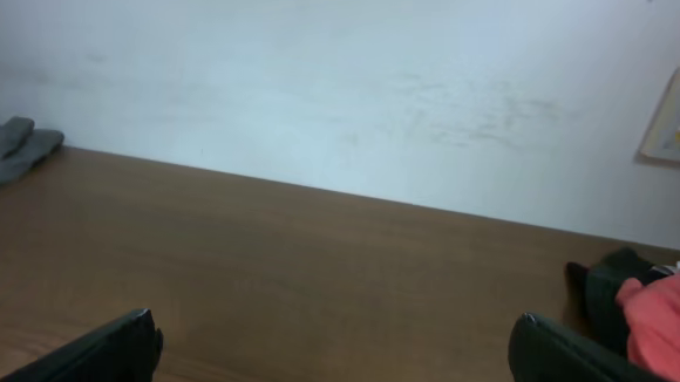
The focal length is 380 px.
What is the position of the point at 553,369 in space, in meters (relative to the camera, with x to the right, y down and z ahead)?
(0.044, 0.037, 0.079)

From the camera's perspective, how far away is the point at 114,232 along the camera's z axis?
47.9 cm

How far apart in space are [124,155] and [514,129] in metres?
0.681

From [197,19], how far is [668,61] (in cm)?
67.2

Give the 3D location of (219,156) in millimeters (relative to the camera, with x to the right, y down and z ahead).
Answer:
(-214, -62, 674)

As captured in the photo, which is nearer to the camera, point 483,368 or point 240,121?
point 483,368

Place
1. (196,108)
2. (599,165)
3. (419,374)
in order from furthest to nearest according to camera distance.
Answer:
(196,108)
(599,165)
(419,374)

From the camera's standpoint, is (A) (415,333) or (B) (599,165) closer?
(A) (415,333)

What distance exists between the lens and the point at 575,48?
521mm

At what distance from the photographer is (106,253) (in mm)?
438

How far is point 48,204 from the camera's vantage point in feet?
1.717

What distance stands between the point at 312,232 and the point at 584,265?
0.383m

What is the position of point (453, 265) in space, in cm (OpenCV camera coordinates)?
(14.7, 9.7, 49.7)

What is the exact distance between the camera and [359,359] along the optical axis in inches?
13.53

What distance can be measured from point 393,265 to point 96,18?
61.3 cm

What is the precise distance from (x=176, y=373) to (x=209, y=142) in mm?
439

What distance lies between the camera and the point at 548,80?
0.542 meters

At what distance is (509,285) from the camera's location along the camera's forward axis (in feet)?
1.546

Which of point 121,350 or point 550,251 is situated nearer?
point 121,350

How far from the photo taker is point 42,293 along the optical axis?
0.370 meters

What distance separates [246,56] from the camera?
596 millimetres

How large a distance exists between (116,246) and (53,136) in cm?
39.6

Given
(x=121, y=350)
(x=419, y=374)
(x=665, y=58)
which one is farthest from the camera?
(x=665, y=58)
